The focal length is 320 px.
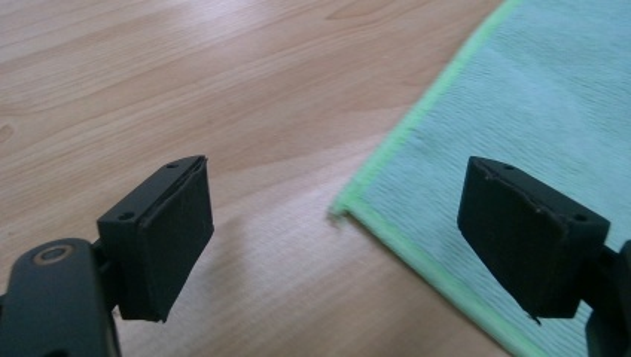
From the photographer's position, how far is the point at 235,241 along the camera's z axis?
0.393ft

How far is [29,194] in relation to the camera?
0.401 ft

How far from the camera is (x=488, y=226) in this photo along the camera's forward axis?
0.087m

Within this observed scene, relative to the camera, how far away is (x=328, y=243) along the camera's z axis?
0.399 feet

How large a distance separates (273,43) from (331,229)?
0.098 m

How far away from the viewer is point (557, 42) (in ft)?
0.569

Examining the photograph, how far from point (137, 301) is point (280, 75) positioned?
114mm

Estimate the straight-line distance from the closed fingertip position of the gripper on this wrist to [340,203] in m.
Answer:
0.026

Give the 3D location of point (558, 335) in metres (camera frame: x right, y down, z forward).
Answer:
(0.079, 0.051, 0.104)

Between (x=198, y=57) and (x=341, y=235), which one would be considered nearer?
(x=341, y=235)

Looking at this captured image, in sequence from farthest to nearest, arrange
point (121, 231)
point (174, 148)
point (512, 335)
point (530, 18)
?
point (530, 18) → point (174, 148) → point (512, 335) → point (121, 231)

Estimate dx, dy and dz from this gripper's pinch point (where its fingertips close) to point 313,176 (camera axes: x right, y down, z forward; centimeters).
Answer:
(-0.6, 0.4, 2.5)

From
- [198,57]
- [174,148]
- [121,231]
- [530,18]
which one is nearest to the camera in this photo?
[121,231]

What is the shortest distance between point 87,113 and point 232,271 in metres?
0.095

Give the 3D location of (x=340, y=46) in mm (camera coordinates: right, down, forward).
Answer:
(12, -66, 162)

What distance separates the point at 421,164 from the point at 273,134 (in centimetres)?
6.5

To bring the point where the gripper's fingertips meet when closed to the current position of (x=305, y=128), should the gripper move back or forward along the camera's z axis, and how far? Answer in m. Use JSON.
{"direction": "forward", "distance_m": 0.034}

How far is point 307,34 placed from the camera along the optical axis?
0.164m

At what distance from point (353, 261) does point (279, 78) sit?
0.295ft

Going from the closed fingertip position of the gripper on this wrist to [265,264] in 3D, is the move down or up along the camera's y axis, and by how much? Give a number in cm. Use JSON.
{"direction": "down", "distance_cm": 3.6}

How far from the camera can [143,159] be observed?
0.131 metres

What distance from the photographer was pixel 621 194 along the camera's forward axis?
0.138 meters

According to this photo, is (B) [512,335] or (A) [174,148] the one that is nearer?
(B) [512,335]

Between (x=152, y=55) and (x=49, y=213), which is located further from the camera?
(x=152, y=55)

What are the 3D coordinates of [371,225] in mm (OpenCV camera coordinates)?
(22, 18, 125)

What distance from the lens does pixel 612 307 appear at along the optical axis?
6.0cm

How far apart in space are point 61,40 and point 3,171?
0.226 ft
